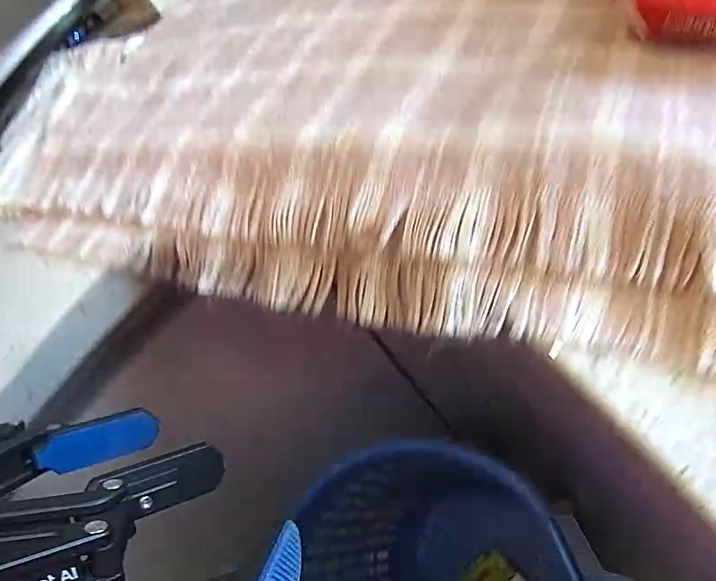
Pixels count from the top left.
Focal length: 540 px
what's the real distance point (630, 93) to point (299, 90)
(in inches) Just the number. 5.7
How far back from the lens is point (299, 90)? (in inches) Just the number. 9.4
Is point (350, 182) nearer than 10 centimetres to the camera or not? Nope
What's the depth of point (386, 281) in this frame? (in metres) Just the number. 0.189
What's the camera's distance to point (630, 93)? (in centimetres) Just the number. 15.3
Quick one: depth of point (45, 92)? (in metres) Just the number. 0.437
